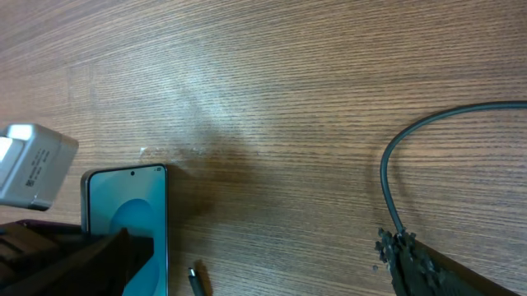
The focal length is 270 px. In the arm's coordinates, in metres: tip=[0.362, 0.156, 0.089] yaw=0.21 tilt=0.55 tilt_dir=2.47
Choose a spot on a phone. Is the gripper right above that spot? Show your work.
Phone: pixel (125, 200)
Going straight down, the gripper lands at: (313, 194)
Offset right in the image ≈ -0.127 m
Offset up in the image ≈ -0.006 m
Image right, in the arm's axes = (cos(yaw), sin(yaw)) = (cos(0.21), sin(0.21)) = (0.978, 0.208)
Image up, in the arm's axes = (-sin(yaw), cos(yaw)) = (-0.208, 0.978)
Move = offset right × image right + offset up × image up = -0.127 × (0.978, 0.208) + (-0.006) × (-0.208, 0.978) = (-0.123, -0.032) m
Goal = tip + move = (0.362, 0.156) + (-0.123, -0.032) = (0.239, 0.124) m
Distance to move = √((-0.123)² + (-0.032)²) = 0.127 m
Lined up (within 0.02 m)? 0.127 ≥ 0.02, so no
